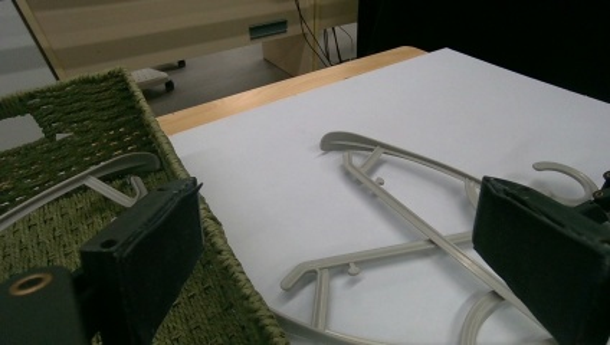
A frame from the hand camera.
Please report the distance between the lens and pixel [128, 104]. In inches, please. 12.3 in
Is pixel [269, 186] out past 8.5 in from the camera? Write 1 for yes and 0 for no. 1
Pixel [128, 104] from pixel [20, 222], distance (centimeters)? 14.9 cm
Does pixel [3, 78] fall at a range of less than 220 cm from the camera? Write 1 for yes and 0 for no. 1
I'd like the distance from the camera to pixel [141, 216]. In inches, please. 2.7 in
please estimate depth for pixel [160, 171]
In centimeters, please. 34.6 cm
